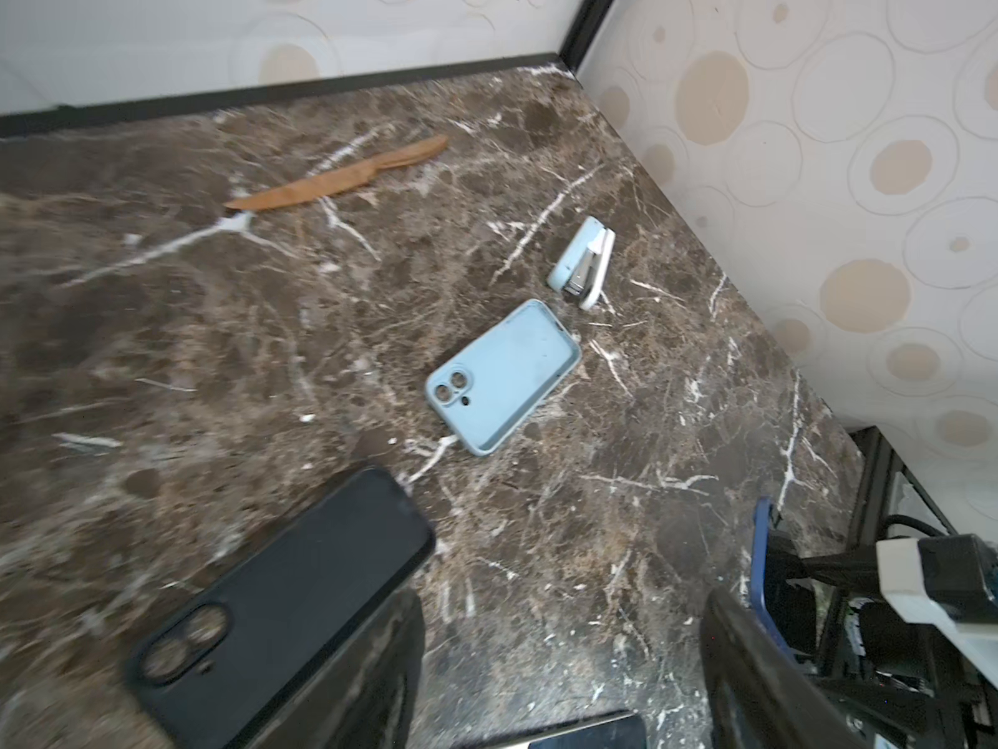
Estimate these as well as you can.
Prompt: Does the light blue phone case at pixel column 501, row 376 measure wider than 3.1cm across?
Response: yes

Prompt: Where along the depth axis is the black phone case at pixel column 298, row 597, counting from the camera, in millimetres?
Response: Close to 248mm.

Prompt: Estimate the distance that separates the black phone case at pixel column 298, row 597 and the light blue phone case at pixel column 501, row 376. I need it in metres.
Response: Best guess: 0.200m.

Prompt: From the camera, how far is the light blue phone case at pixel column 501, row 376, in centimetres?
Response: Maybe 36.8cm.

